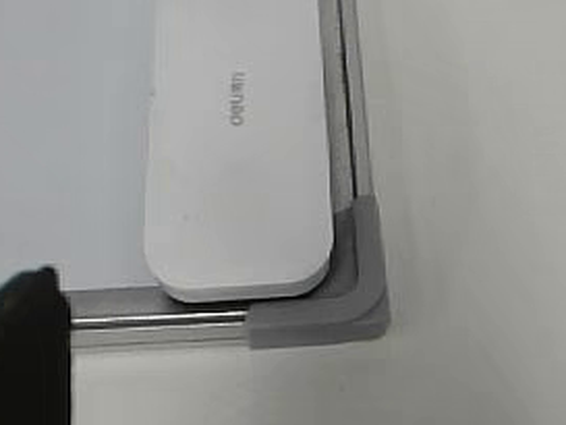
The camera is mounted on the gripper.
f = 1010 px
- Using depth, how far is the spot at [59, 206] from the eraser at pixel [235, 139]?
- 67 millimetres
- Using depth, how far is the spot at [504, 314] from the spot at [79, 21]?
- 205 millimetres
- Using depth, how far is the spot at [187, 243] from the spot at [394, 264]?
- 73 millimetres
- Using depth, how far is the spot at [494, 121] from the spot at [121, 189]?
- 144 millimetres
